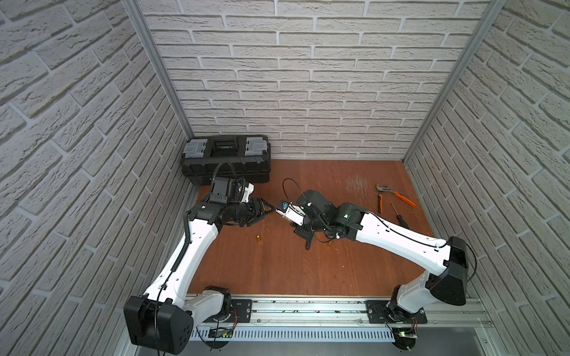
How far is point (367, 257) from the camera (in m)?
0.887
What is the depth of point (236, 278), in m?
0.829
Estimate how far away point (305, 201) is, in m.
0.543
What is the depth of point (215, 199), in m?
0.588
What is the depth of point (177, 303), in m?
0.402
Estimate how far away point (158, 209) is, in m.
0.887
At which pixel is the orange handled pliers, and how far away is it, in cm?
(384, 189), 108.7 cm
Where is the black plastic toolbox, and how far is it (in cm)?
(214, 159), 99.0 cm
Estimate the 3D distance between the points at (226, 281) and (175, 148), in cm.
64.2
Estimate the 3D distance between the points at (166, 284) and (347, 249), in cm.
68.6
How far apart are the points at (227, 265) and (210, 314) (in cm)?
27.5
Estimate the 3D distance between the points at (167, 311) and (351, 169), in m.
1.018
